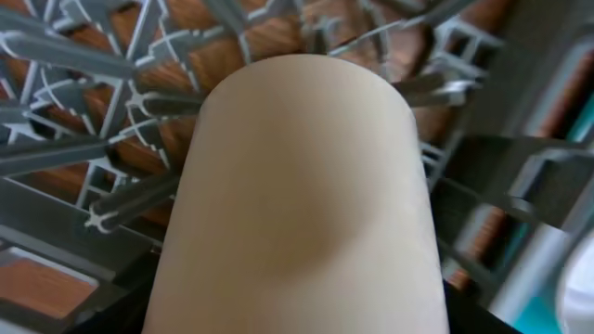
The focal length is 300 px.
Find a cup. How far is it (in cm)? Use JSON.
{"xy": [297, 186], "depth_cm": 6.1}
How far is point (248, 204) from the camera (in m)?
0.061
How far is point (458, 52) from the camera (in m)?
0.180
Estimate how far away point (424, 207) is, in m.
0.075
